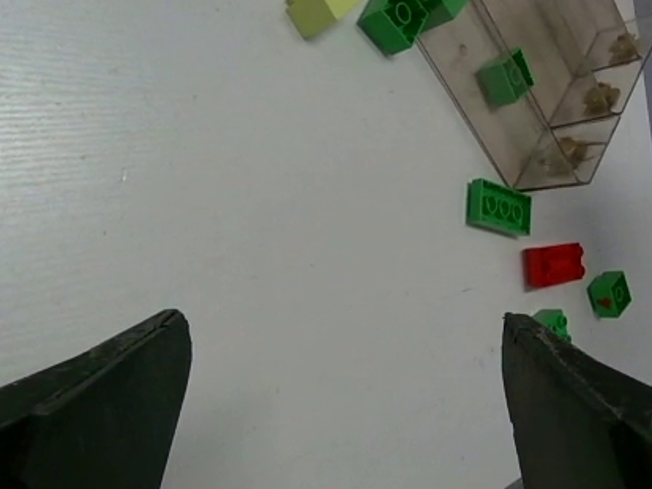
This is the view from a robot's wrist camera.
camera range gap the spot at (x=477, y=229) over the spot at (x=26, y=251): 7.4 in
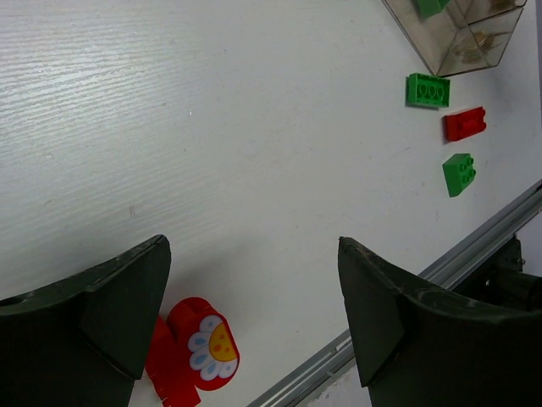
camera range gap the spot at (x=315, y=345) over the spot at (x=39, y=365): 10.6 in
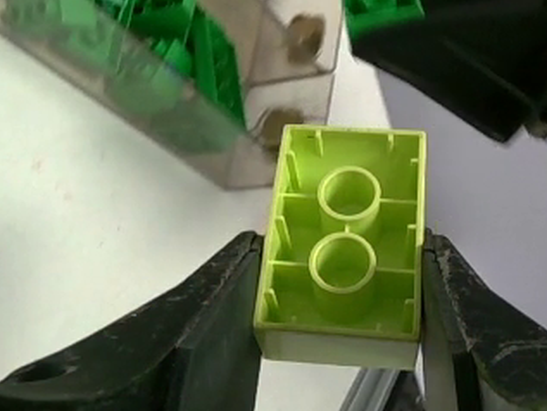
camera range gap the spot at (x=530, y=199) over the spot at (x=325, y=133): 22.6 in
